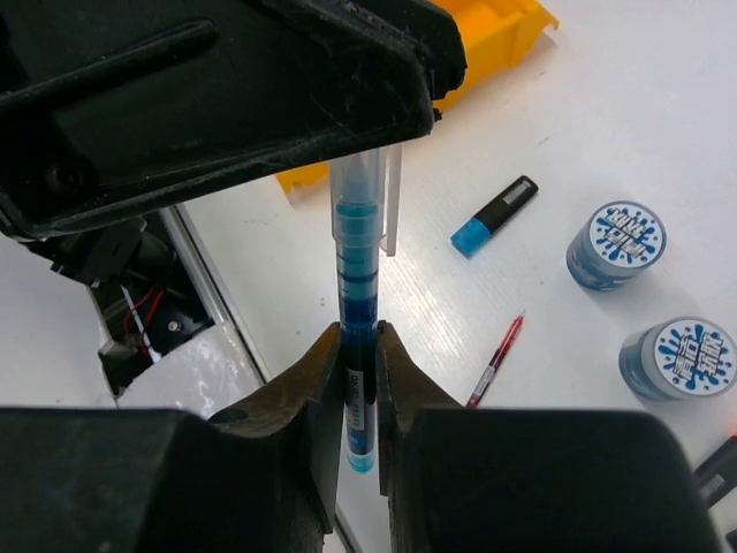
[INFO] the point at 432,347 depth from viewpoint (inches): 17
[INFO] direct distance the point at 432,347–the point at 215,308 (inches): 9
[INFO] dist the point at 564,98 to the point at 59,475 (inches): 22
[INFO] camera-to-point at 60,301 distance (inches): 20
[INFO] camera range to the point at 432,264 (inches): 18
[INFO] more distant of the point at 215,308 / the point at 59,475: point at 215,308
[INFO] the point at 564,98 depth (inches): 20
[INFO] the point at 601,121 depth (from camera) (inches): 19
